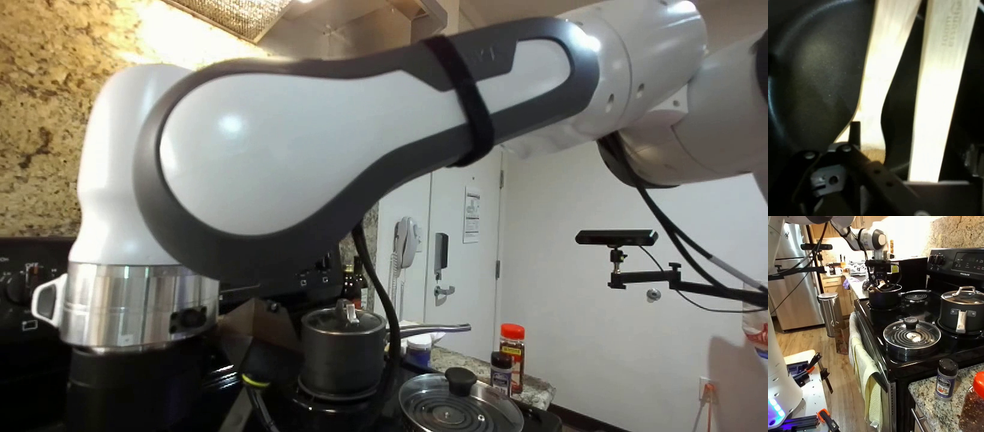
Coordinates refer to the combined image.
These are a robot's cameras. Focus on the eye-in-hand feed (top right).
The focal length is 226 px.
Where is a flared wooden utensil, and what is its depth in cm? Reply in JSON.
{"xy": [882, 61], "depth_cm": 14.4}
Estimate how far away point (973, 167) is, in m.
0.138
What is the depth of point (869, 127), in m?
0.176
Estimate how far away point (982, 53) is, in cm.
15.8
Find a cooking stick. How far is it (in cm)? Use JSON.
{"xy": [939, 92], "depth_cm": 12.9}
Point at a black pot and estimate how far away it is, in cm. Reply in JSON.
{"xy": [817, 77], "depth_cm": 22.6}
